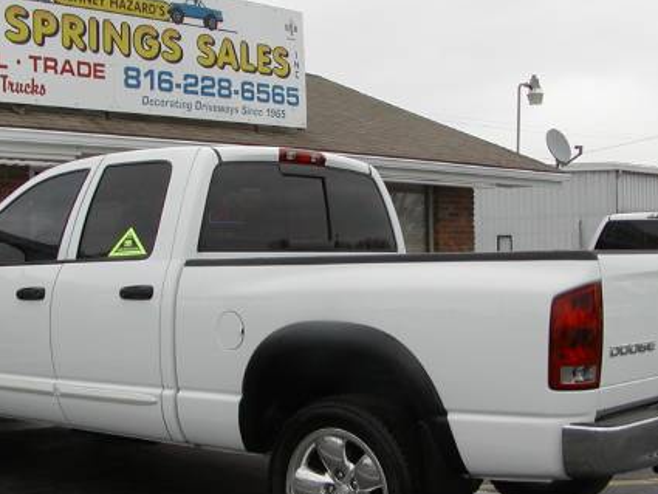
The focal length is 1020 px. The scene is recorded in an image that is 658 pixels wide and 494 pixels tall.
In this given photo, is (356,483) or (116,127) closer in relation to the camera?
(356,483)

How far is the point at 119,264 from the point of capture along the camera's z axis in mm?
5384

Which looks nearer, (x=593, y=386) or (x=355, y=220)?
(x=593, y=386)

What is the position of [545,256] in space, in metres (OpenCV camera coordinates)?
(0.84, 0.04, 3.97)

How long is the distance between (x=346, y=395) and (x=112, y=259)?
5.50ft

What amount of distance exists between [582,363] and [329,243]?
2.25m

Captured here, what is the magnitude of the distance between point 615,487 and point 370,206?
7.84 ft

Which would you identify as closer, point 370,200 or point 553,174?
point 370,200

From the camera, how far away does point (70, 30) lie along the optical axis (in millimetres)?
9876

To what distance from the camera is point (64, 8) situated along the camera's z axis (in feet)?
32.4

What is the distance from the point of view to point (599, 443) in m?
3.86

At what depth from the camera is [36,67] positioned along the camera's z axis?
967 centimetres

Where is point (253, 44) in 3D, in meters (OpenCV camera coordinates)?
(-0.85, -2.26, 11.46)

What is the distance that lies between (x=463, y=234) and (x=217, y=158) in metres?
8.69

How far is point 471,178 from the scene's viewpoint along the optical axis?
500 inches

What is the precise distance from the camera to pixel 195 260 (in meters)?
5.11

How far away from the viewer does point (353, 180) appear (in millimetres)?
6210

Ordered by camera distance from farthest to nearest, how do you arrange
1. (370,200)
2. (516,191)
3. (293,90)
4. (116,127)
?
(516,191) → (293,90) → (116,127) → (370,200)

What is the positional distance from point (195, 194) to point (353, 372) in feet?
4.65

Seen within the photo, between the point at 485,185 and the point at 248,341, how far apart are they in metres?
8.97

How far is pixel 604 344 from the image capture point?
3956 mm

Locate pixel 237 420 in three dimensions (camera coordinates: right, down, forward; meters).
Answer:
(-0.43, 0.82, 4.77)

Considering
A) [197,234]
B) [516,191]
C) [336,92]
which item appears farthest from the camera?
[516,191]
